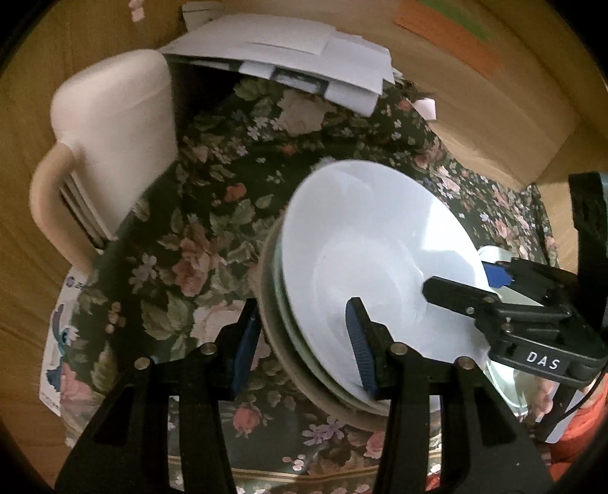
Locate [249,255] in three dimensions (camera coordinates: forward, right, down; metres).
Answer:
(0.169, -0.041, 0.008)

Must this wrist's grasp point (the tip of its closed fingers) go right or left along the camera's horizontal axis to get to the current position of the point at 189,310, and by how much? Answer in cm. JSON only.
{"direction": "left", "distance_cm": 8.3}

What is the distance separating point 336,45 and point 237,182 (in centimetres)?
17.0

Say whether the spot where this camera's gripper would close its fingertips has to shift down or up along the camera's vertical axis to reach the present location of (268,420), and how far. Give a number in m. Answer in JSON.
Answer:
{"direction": "down", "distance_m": 0.072}

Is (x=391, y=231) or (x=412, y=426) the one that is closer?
(x=412, y=426)

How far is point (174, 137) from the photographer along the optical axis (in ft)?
0.415

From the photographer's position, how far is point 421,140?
0.278 m

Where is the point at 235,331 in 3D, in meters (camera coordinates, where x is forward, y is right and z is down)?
(0.088, -0.028, 0.035)

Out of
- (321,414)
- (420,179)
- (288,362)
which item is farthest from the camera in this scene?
(420,179)

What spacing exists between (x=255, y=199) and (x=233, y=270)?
75mm

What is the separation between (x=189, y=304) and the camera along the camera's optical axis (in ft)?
0.504

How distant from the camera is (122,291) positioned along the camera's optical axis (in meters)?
0.099

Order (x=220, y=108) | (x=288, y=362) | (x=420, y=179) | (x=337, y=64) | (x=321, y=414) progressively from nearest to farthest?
(x=288, y=362), (x=321, y=414), (x=337, y=64), (x=220, y=108), (x=420, y=179)

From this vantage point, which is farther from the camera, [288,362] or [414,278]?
[414,278]

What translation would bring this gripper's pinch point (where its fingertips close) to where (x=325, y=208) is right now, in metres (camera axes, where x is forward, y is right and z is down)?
(0.002, 0.012, -0.056)

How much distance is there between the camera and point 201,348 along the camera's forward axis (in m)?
0.074

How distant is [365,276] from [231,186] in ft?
0.478

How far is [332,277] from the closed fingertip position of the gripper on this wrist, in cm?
2.5

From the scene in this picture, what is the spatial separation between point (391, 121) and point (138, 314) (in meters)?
0.312

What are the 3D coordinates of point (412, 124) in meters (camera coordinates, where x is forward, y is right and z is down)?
(0.251, 0.141, -0.156)

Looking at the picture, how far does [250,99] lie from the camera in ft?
0.630

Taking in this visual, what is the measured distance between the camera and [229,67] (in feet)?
0.451

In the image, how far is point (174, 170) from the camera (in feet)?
0.434

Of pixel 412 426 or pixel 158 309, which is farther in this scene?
pixel 158 309

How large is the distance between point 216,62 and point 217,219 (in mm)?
136

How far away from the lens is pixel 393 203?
0.153m

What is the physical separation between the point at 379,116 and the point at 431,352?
0.245m
